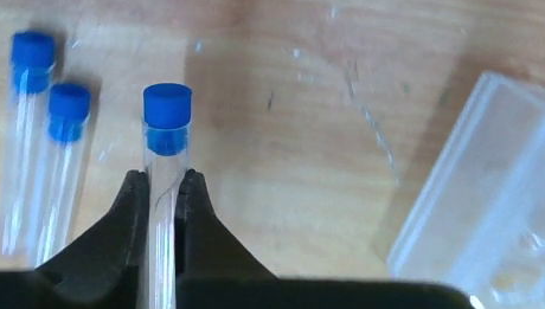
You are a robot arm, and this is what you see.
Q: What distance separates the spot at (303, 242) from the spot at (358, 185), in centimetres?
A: 2.9 centimetres
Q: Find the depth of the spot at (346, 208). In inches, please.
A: 7.1 inches
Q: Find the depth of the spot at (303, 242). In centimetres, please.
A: 18.5 centimetres
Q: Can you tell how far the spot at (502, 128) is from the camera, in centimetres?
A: 15.9 centimetres
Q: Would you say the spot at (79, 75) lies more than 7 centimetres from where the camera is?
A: yes
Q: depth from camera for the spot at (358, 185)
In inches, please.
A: 6.9 inches
